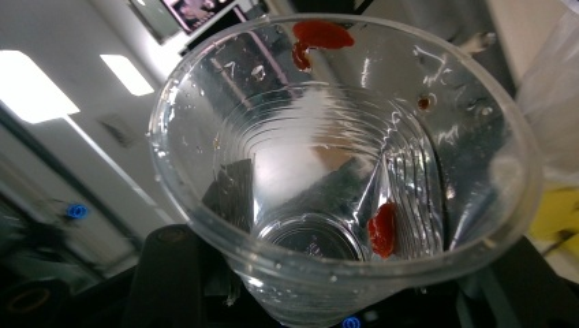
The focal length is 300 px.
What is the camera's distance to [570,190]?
0.207m

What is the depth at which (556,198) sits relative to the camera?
0.212 metres

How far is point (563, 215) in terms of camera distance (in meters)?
0.215

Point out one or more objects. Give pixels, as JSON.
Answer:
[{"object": "clear plastic cup", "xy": [342, 170]}]

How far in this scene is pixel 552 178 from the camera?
20.4cm

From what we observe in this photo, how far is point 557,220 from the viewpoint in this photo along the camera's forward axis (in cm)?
21.7
